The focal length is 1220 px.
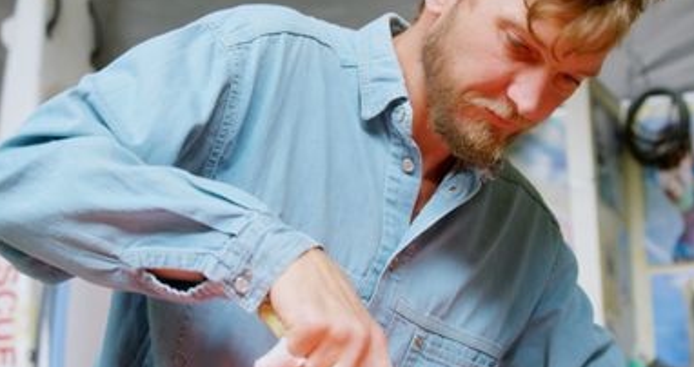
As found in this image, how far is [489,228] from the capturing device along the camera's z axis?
1.23 m

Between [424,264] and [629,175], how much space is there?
227 centimetres

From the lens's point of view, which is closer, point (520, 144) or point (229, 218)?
point (229, 218)

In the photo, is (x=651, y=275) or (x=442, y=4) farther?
(x=651, y=275)

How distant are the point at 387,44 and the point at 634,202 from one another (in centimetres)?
224

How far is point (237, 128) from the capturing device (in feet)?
3.47

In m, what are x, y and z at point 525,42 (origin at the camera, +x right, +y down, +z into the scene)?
(0.17, -0.13, 1.14)

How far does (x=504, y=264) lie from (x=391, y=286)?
0.53ft

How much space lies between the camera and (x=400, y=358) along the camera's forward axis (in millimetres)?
1122

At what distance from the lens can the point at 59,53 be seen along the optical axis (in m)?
3.51

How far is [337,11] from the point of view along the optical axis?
365 cm

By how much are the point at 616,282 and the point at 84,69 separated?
170cm

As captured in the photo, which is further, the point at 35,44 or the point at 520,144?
the point at 35,44

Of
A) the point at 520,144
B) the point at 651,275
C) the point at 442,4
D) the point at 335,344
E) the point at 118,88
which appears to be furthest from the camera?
the point at 651,275

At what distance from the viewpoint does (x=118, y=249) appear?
35.0 inches

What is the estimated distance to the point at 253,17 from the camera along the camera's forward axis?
1.08 metres

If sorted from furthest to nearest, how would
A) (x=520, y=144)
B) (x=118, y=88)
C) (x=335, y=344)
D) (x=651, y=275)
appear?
(x=651, y=275), (x=520, y=144), (x=118, y=88), (x=335, y=344)

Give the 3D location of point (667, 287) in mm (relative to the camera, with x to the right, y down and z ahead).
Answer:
(844, 276, 3250)

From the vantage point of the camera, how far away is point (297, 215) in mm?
1085

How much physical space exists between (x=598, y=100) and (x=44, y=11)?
5.18ft

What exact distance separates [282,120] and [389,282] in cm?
18

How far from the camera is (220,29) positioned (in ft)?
3.46

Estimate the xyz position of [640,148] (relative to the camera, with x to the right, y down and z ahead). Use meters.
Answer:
(0.77, -0.09, 3.25)
